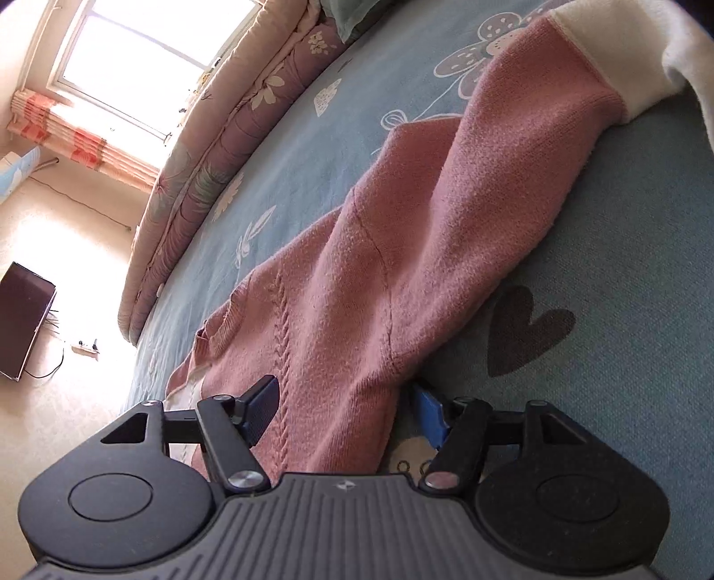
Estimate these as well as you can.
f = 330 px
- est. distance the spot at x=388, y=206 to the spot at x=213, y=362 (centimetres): 29.3
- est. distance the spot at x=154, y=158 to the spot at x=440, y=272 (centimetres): 281.2
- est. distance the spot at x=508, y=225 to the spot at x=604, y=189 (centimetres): 5.1
